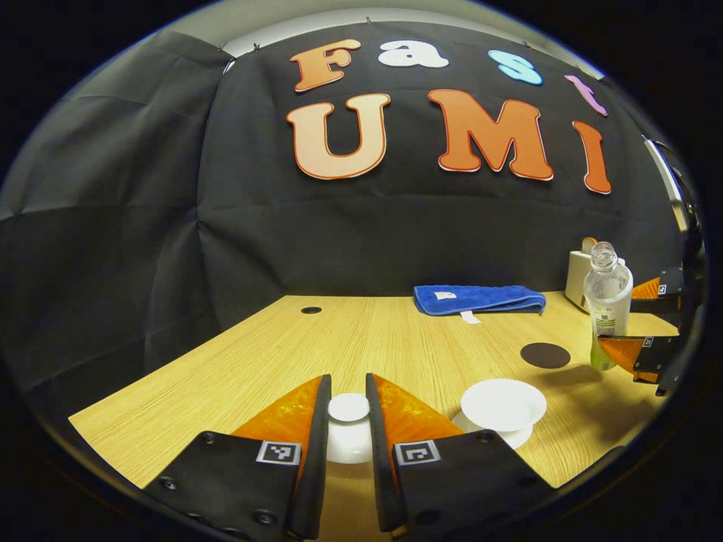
- Need depth of the teacup lid at <349, 408> from the camera.
A: 22.7 cm B: 4.8 cm C: 10.4 cm
- C
- Identify whichever of the wooden table at <283, 361> and the blue cloth at <478, 297> lies farther from the camera.
A: the blue cloth B: the wooden table
- A
- Which of the spot at <535, 190> or the spot at <260, 409> is the shorter distance from the camera?
A: the spot at <535, 190> B: the spot at <260, 409>
- B
